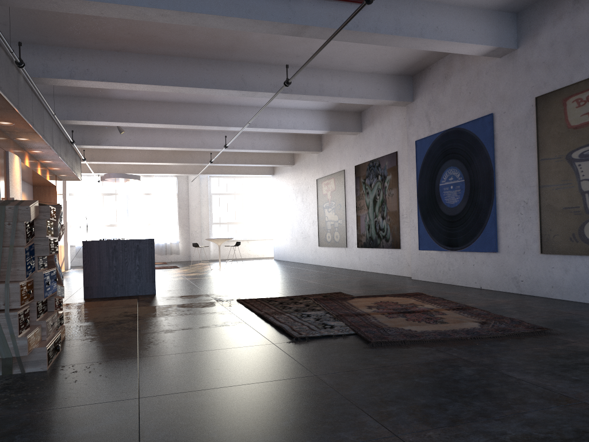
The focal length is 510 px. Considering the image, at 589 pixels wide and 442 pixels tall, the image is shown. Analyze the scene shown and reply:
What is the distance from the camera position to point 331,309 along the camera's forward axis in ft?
20.0

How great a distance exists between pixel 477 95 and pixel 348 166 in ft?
18.9

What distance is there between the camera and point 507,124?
743 cm

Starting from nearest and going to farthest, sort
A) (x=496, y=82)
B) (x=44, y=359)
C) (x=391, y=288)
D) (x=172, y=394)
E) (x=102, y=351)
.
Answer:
(x=172, y=394)
(x=44, y=359)
(x=102, y=351)
(x=496, y=82)
(x=391, y=288)

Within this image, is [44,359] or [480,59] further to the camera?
[480,59]

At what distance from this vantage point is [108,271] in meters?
8.58

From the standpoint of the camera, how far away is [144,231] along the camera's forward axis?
21.9 meters

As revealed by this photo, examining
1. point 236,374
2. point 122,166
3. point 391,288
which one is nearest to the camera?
point 236,374

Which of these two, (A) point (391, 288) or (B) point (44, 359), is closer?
(B) point (44, 359)

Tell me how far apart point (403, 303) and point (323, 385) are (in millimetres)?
3550

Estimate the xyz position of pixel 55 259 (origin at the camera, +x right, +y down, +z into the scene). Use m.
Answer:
(-2.42, 0.25, 4.74)

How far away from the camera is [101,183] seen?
21356mm

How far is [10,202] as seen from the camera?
3905 mm

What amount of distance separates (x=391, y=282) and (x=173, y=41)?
18.3ft

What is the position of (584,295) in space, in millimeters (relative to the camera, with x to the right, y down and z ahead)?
(3285, 775, 6231)

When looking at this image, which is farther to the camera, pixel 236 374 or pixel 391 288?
pixel 391 288

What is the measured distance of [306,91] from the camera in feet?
30.2

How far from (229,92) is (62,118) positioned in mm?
4030

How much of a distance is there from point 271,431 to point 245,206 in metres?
21.5

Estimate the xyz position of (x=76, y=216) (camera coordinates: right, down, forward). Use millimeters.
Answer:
(-9800, -633, 20850)

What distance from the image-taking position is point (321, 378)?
129 inches

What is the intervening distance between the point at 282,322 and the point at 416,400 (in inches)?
106

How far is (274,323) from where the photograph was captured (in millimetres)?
5328
